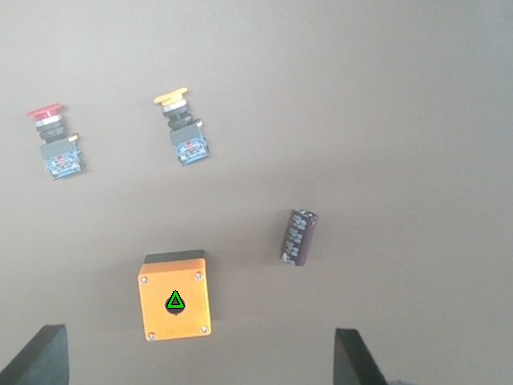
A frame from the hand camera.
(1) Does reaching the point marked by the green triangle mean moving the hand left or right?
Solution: left
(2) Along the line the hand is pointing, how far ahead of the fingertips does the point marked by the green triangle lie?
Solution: 330 mm
